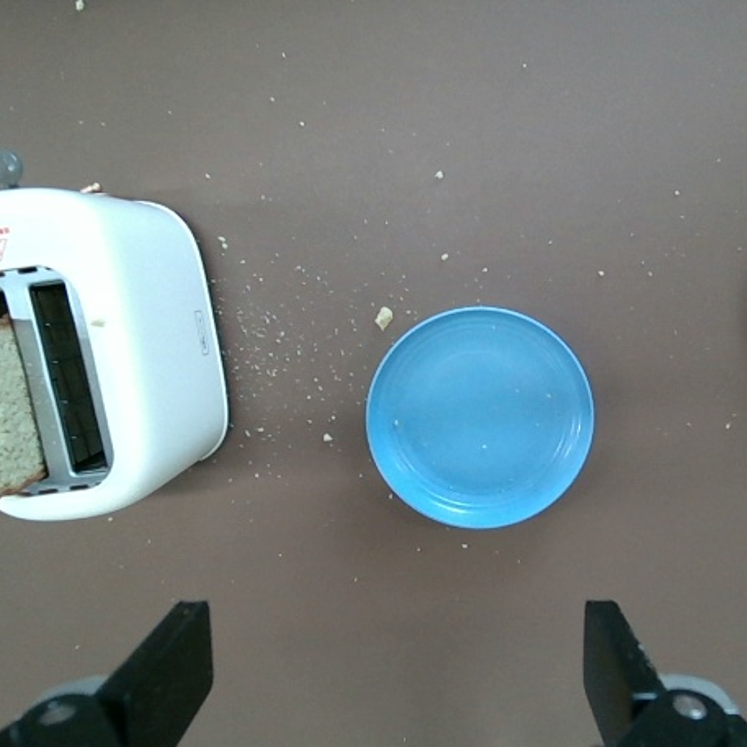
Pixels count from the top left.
[request] Which way should the toaster slide to get closer to the centre of the photo, left or right?
[reply] right
[request] The toaster should sit in the middle of the final image. Adding canvas is not allowed, only trimming: which side, right or left?
[reply] right
